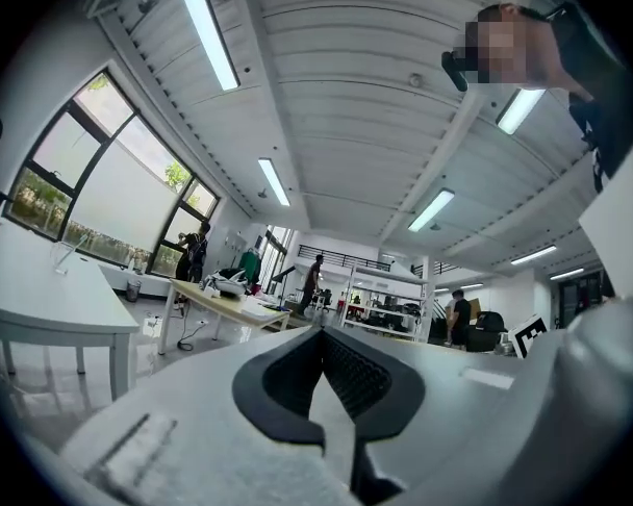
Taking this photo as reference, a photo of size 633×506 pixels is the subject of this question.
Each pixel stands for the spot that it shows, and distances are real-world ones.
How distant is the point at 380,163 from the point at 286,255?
12.786 ft

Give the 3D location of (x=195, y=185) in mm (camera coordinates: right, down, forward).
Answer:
(-2492, -1365, 2612)

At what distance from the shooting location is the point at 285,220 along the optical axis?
426.6 cm

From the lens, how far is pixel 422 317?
2.946 metres

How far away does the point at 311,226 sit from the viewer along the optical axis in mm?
4215

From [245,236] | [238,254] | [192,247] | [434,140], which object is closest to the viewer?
[434,140]

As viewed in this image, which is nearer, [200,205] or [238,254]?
[200,205]

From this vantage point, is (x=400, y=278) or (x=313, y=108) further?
(x=400, y=278)

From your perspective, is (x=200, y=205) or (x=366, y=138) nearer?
(x=366, y=138)

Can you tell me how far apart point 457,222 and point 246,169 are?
420.2cm

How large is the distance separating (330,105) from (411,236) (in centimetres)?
330.5

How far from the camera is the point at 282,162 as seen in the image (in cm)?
231.3

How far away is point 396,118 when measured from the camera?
1.210m

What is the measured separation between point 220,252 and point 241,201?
58.16 inches

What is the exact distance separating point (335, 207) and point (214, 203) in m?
2.813

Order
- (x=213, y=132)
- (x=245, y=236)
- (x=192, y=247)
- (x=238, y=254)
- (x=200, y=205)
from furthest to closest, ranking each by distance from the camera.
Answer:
(x=245, y=236)
(x=238, y=254)
(x=200, y=205)
(x=192, y=247)
(x=213, y=132)

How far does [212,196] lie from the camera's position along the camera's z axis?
3.155 metres

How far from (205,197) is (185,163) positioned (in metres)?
0.884

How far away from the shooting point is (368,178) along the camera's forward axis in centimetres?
220.2

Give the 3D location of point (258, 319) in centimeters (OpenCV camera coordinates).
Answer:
(-40.2, 46.2, 101.8)

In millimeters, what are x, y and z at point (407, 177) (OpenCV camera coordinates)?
(1301, -1078, 1925)

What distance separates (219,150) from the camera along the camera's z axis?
2206 mm

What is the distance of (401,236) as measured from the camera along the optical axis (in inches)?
142.59
